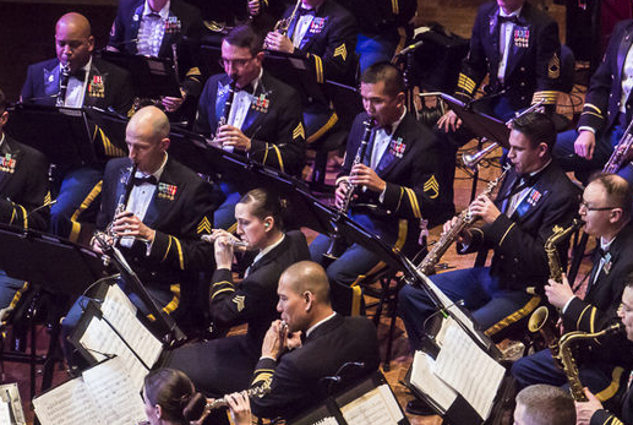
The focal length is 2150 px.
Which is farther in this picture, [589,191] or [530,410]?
[589,191]

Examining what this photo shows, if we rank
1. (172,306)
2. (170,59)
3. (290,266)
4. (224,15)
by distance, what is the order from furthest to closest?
(224,15)
(170,59)
(172,306)
(290,266)

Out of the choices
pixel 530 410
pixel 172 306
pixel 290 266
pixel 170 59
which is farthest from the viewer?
pixel 170 59

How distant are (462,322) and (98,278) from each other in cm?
239

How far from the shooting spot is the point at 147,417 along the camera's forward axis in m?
10.1

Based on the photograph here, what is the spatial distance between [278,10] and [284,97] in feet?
23.5

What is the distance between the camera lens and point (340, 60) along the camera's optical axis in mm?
17375

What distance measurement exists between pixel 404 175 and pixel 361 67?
13.3 feet

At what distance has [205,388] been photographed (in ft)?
39.7

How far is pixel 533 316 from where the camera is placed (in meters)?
12.0

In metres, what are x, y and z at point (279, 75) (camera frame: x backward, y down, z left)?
(-16.31, -1.04, 0.28)

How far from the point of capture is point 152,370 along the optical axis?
11.1 meters

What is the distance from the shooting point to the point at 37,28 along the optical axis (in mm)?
24688

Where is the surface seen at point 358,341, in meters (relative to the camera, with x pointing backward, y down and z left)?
(-10.85, 0.65, -0.21)

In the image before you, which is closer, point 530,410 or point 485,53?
point 530,410

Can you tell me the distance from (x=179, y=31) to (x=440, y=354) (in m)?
7.90

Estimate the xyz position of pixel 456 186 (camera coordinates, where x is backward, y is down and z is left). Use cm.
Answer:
(-1845, -22, -120)

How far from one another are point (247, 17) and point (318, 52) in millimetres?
3058

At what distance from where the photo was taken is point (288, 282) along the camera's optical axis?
36.0 feet

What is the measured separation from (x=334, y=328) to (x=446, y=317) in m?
0.77

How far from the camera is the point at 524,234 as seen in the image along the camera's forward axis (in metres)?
12.7

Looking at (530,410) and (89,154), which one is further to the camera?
(89,154)

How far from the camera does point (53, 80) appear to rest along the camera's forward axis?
16.2 metres
